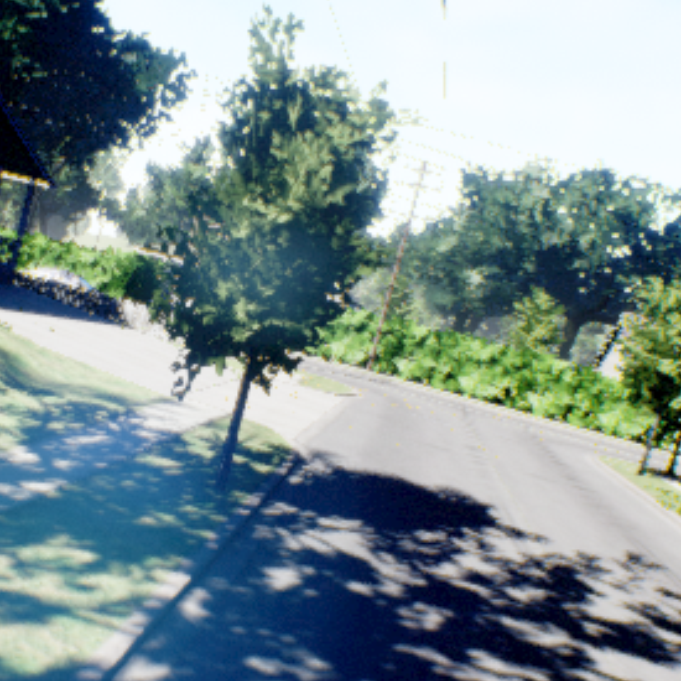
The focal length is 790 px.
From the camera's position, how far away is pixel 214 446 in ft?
46.6

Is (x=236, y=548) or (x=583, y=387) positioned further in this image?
(x=583, y=387)

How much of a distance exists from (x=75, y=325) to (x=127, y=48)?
56944 mm

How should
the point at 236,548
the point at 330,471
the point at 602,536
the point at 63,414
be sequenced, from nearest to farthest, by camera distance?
the point at 236,548 → the point at 63,414 → the point at 330,471 → the point at 602,536

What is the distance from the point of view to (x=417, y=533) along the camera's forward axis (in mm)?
12771

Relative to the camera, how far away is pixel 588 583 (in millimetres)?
12810

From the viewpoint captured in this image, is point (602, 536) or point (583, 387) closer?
point (602, 536)

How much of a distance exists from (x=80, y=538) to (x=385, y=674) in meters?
3.23

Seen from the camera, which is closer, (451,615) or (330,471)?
(451,615)

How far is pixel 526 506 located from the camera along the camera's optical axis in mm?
17861

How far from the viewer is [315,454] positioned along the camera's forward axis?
16784 millimetres

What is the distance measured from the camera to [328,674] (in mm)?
6941

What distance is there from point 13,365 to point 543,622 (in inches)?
434

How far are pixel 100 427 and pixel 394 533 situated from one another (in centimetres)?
514

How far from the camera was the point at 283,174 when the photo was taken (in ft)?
35.2

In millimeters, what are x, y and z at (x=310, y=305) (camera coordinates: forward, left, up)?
(10974, 474, 475)

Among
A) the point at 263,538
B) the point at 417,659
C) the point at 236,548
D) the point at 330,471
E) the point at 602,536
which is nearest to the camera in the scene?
the point at 417,659

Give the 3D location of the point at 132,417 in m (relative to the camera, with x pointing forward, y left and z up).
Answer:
(14.72, 4.02, -1.48)

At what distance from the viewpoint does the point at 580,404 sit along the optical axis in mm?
46144

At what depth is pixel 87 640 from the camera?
588 centimetres

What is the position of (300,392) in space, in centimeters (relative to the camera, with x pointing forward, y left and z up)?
(2701, 150, -176)

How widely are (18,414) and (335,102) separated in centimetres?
717

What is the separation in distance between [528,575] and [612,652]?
234cm
